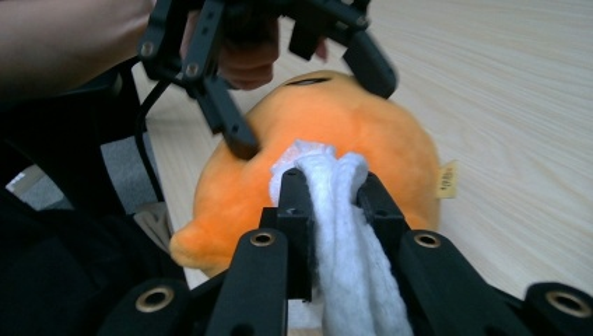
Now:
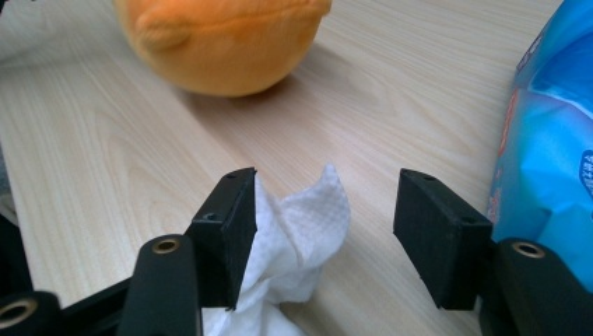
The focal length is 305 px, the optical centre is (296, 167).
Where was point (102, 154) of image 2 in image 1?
hidden
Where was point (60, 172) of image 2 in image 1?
hidden
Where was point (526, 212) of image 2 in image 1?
out of view
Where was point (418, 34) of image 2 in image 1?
[538, 92]
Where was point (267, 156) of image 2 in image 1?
hidden
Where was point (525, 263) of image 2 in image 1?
on the gripper
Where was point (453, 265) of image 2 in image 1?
on the gripper
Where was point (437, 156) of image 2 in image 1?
[575, 227]
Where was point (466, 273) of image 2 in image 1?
on the gripper
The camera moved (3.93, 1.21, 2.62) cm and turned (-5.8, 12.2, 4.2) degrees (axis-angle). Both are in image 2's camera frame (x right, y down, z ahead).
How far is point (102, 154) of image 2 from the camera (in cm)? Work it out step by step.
In image 1: hidden, so can't triangulate
Depth by eye ≈ 21.4 cm
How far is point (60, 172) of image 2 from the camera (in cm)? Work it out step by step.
In image 1: hidden, so can't triangulate
Depth by eye ≈ 20.7 cm
